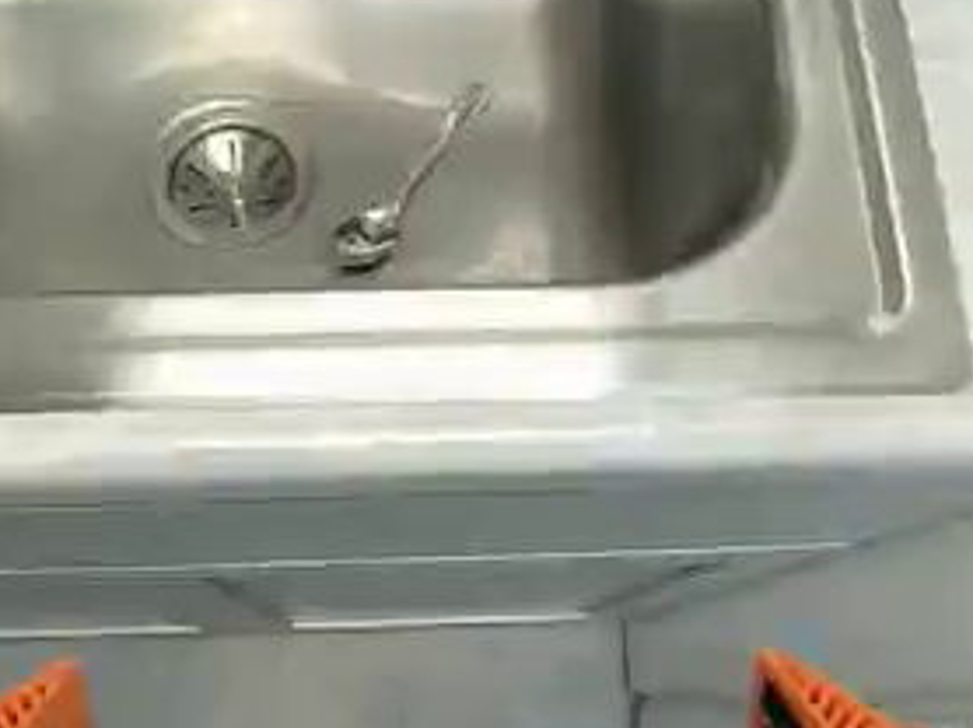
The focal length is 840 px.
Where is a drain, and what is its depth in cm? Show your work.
Pixel: (229, 190)
Endpoints: (159, 183), (306, 183)
Size in the image = 306 - 159 = 147 px
True size ≈ 9.7 cm
Depth = focal length · true size / size in the image = 840 · 9.7 / 147 = 55.4 cm
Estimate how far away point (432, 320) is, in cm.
29.4
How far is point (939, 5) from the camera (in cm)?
32.7
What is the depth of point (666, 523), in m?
0.388
